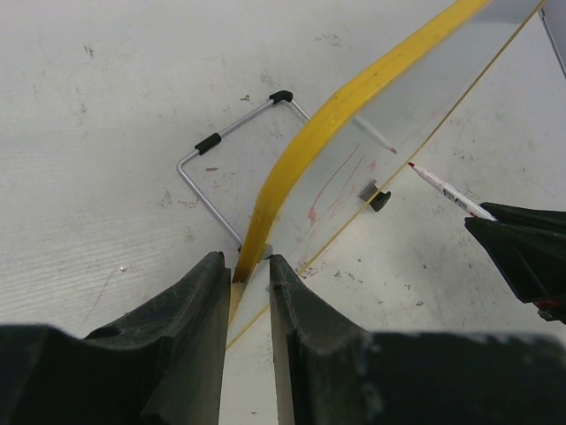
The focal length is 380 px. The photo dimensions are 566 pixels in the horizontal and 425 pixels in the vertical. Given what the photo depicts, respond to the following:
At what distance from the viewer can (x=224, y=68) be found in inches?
15.79

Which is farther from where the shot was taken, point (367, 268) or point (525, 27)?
point (525, 27)

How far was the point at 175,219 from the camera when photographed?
33.9cm

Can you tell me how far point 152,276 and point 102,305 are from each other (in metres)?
0.045

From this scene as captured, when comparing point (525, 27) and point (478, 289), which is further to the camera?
point (525, 27)

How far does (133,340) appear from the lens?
0.207 feet

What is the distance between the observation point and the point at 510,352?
3.3 centimetres

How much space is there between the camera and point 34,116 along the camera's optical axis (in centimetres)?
30.7

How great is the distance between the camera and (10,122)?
0.297m

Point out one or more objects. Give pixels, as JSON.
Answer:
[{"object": "wire stand", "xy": [209, 142]}]

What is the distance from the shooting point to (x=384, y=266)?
43.4 centimetres

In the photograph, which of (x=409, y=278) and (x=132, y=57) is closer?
(x=132, y=57)

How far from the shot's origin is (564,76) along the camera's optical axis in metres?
0.726

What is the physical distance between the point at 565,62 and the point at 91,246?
933mm

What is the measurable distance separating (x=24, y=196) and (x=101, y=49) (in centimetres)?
15.5

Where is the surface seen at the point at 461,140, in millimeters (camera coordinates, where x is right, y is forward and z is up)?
(248, 550, 101)

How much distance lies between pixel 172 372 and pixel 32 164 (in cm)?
30.8

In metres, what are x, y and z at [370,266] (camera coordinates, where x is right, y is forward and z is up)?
(0.095, 0.426, -0.060)
